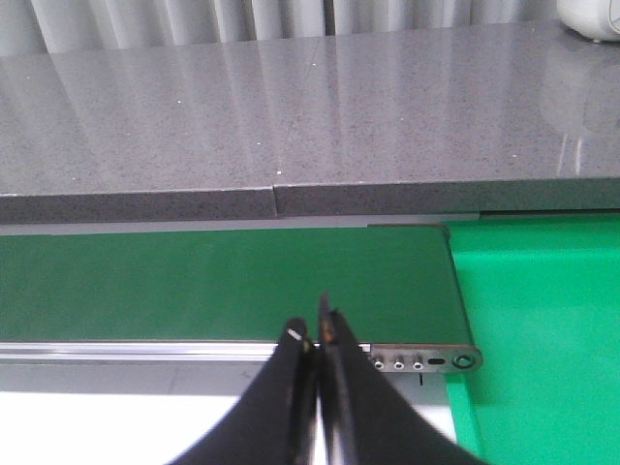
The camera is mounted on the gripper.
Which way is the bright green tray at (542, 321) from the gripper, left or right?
Right.

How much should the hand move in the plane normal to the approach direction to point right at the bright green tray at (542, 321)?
Right by 0.22 m, down by 0.18 m.

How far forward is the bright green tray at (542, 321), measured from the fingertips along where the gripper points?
0.30 m.

